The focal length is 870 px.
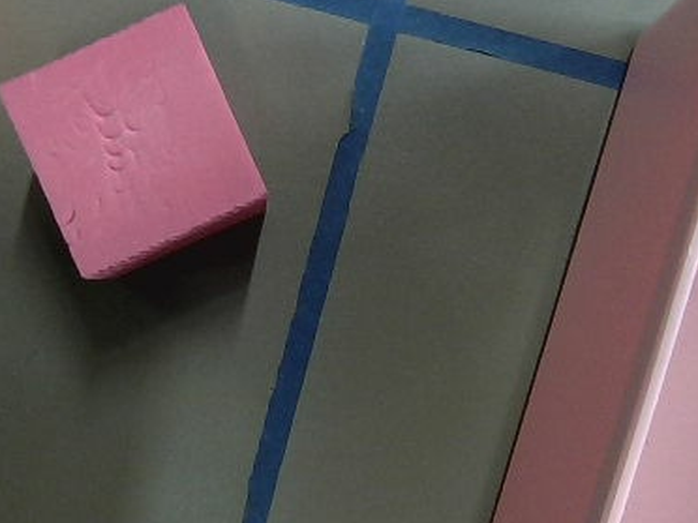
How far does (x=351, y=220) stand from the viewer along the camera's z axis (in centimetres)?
29.9

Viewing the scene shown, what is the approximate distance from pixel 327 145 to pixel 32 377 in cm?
12.9

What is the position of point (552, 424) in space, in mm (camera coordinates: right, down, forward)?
(63, 51, 274)

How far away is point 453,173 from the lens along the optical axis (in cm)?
30.3

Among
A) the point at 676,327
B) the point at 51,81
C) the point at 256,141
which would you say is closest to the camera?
the point at 676,327

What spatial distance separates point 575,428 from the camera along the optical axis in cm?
25.3

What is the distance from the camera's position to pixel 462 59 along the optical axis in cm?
30.3

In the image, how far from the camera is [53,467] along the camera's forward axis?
0.29 metres

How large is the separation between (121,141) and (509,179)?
0.14m

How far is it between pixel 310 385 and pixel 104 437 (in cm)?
7.4

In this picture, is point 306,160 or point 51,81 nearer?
point 51,81

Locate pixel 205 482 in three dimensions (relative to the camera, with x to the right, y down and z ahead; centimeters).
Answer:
(-5.0, 7.7, 29.6)

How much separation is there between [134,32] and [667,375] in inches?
8.32

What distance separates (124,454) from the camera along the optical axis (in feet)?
0.96

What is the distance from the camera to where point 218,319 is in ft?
0.97

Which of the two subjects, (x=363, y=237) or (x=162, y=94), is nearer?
(x=162, y=94)

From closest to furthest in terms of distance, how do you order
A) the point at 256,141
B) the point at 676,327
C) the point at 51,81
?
the point at 676,327, the point at 51,81, the point at 256,141

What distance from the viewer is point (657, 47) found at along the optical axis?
0.28 meters

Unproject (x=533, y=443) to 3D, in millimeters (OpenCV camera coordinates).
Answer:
(60, 59, 286)

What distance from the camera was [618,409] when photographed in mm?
224

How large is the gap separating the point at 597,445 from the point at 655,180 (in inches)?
2.96

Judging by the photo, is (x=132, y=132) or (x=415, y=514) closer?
(x=132, y=132)

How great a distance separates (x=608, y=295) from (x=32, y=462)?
196 mm
